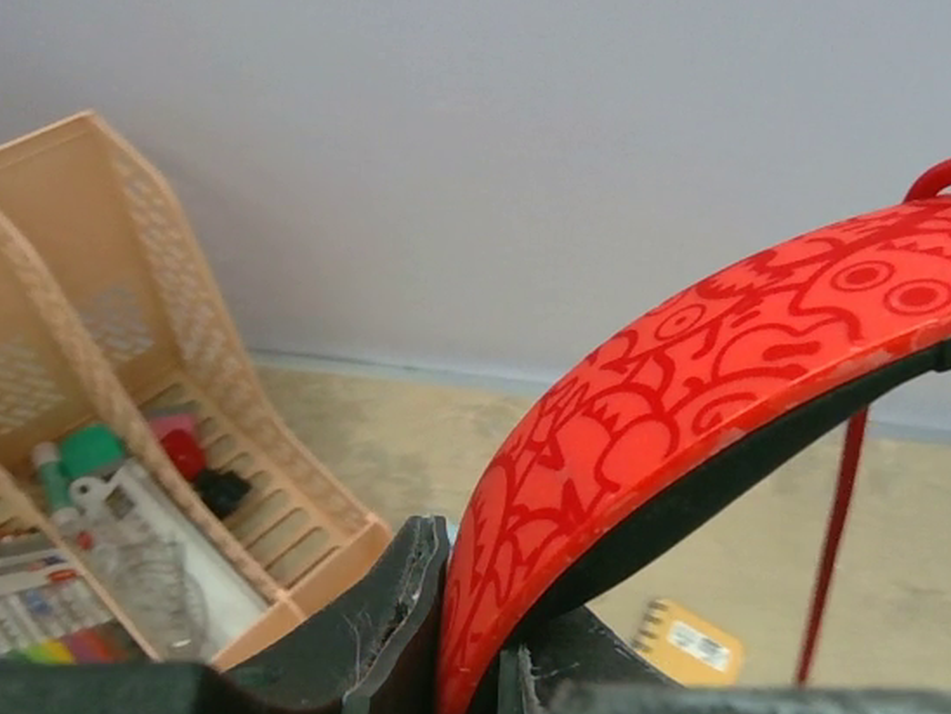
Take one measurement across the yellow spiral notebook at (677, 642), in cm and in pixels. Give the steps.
Actual size ~ 8.5 cm
Edge pixels: (643, 622), (735, 676)
Size in pixels = sqrt((735 - 643)**2 + (676 - 622)**2) = 107 px
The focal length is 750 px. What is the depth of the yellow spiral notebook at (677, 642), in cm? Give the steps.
Depth = focal length * actual size / size in pixels = 750 * 8.5 / 107 = 59.6 cm
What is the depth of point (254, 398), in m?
0.562
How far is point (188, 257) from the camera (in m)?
0.472
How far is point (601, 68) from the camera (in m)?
0.462
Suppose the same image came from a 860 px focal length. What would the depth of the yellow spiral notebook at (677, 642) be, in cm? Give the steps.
Depth = focal length * actual size / size in pixels = 860 * 8.5 / 107 = 68.3 cm
